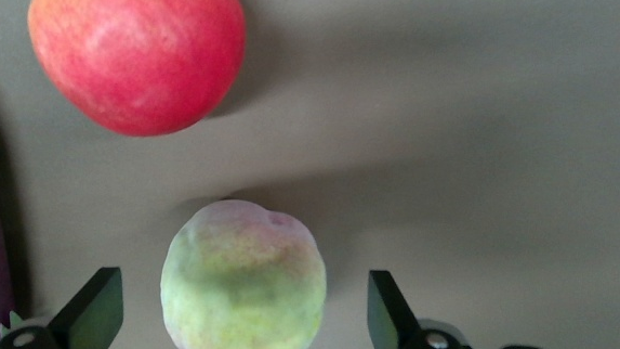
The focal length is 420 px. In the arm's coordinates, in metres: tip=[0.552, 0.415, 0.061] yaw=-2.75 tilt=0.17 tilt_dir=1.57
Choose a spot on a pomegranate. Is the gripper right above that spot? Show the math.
Pomegranate: pixel (137, 22)
Where the gripper would land: (251, 264)
Gap right in the image ≈ -0.030 m
Gap up in the image ≈ 0.099 m
Image right, in the arm's axes = (cos(yaw), sin(yaw)) = (cos(-2.75), sin(-2.75)) = (-0.924, -0.382)
Image up, in the arm's axes = (-sin(yaw), cos(yaw)) = (0.382, -0.924)
Move = gap right × image right + gap up × image up = -0.030 × (-0.924, -0.382) + 0.099 × (0.382, -0.924) = (0.066, -0.080) m
Goal = tip + move = (0.552, 0.415) + (0.066, -0.080) = (0.618, 0.335) m
Length of the move = √(0.066² + (-0.080)²) = 0.104 m
Lined up (within 0.02 m)? 0.104 ≥ 0.02, so no
